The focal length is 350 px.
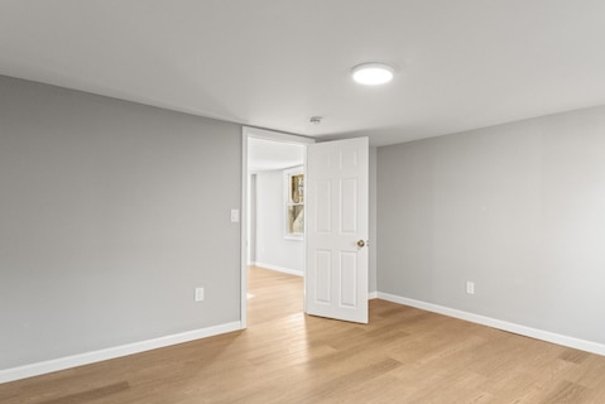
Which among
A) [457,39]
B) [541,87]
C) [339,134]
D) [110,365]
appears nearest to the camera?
[457,39]

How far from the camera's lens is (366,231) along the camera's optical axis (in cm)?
399

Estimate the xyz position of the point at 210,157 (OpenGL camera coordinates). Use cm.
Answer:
(-91, 45, -377)

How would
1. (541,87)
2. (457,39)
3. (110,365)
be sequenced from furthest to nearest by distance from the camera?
(110,365) → (541,87) → (457,39)

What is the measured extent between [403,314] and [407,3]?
350 cm

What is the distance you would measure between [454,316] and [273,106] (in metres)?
3.12

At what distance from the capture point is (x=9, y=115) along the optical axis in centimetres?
287

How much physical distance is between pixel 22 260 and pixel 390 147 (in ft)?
13.4

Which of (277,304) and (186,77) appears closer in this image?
(186,77)

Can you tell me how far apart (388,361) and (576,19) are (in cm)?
264

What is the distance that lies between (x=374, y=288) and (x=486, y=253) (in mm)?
1774

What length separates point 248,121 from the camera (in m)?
3.86

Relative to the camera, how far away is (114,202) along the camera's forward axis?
325cm

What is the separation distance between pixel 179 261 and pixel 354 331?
1888 millimetres

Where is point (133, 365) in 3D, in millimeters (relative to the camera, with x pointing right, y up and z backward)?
(-1351, -1335, -3020)

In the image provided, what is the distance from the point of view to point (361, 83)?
8.63ft

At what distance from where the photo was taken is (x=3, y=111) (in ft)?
9.35

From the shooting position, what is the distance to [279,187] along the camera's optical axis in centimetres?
785

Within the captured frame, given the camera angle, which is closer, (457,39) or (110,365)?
(457,39)

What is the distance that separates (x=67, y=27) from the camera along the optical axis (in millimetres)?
2063

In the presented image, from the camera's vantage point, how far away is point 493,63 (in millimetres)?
2206

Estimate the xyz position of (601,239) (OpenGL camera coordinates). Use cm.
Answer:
(268, -33, -286)
